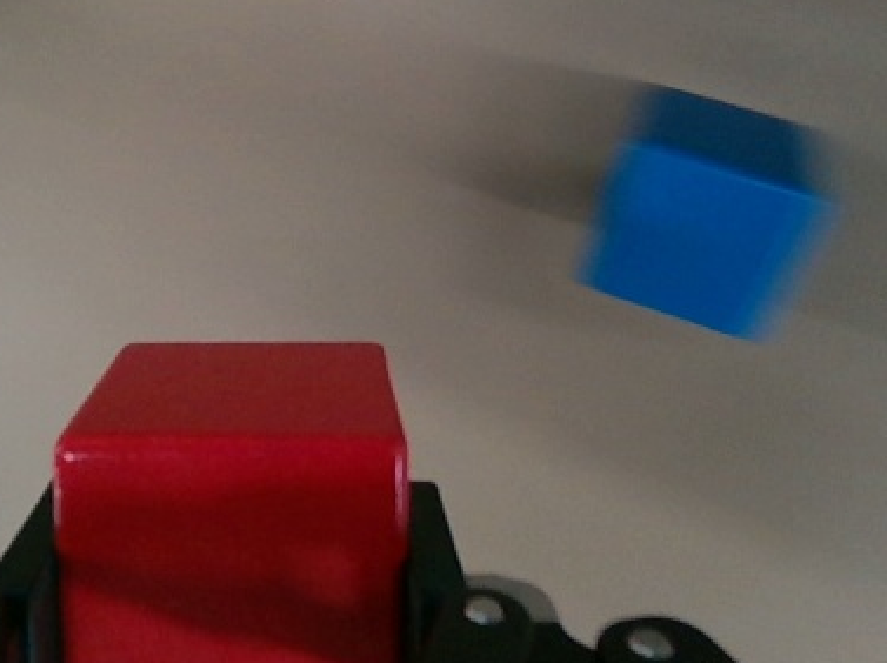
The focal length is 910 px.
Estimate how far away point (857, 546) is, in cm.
32.1
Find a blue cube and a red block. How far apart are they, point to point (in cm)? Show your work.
Blue cube: pixel (704, 215), depth ≈ 24.4 cm
Red block: pixel (234, 546), depth ≈ 13.4 cm
Gap across the image ≈ 12.6 cm
Depth gap = 24.4 - 13.4 = 11.0 cm
Total distance = sqrt(gap across the image^2 + depth gap^2) = sqrt(12.6^2 + 11.0^2) = 16.7 cm
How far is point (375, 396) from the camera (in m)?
0.153
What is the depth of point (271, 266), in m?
0.373
